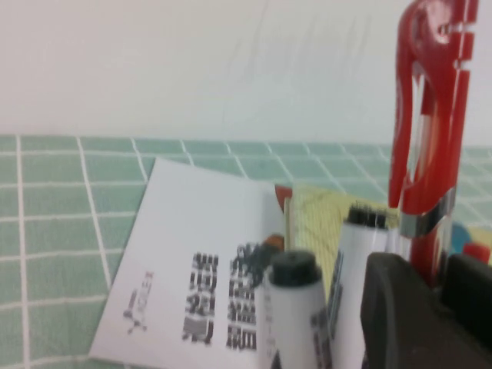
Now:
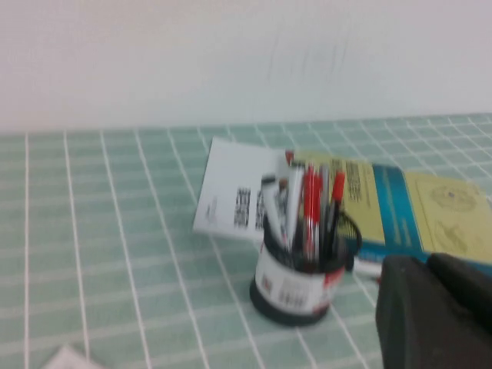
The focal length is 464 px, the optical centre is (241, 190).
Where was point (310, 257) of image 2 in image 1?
out of view
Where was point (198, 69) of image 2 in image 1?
[135, 37]
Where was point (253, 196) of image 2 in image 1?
[223, 272]
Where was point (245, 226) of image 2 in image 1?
[208, 339]
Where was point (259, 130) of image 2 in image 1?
[232, 150]
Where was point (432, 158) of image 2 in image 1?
out of view
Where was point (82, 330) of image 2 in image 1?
out of view
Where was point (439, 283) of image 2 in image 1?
on the gripper
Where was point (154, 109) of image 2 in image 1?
[54, 102]
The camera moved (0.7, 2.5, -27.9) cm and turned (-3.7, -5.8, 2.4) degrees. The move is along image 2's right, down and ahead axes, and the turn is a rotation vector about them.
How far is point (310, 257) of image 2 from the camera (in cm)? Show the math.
Same point in image 1: out of view, so can't triangulate
Estimated depth ~ 40.0 cm
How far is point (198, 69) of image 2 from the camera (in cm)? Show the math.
Same point in image 1: (135, 37)
Lens distortion: small
Corrected for the turn = (135, 37) rotated by (3.7, 5.8, -2.4) degrees = (175, 10)
Disparity in y = 10 - 69 = -59 px
Pixels from centre = 10 - 190 = -180 px
Depth = (focal length * move down - pixels from centre * move ahead) / disparity = (464 * 2.5 - (-180) * (-27.9)) / (-59) = (1160 - 5022) / (-59) = -3862 / (-59) = 65.5 cm
